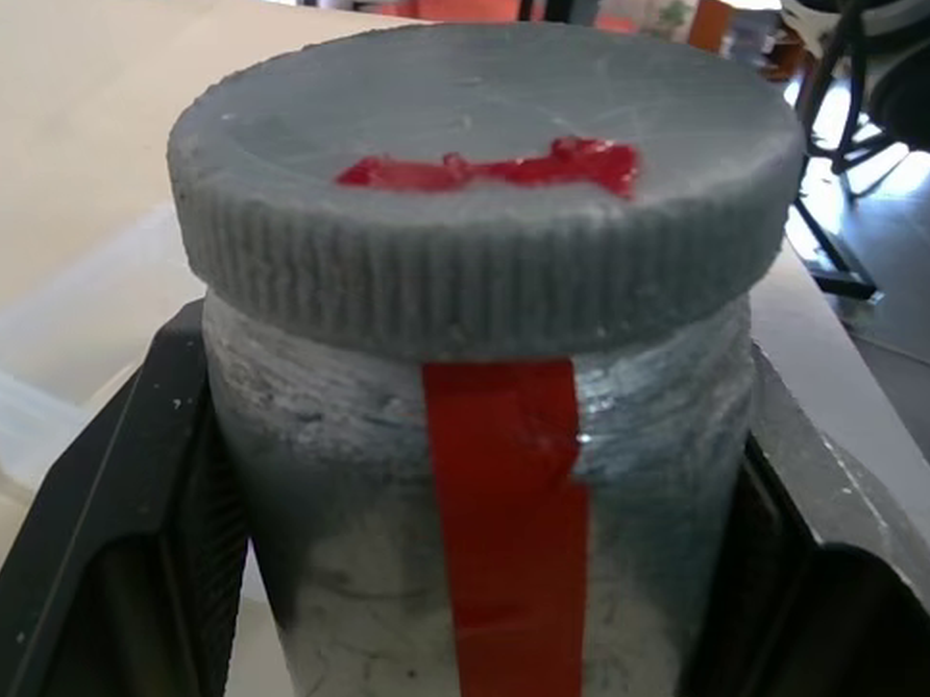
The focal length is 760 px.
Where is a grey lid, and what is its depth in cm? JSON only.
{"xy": [239, 154], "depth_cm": 6.0}
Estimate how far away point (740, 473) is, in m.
0.06
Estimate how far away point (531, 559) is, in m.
0.06
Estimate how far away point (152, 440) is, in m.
0.06
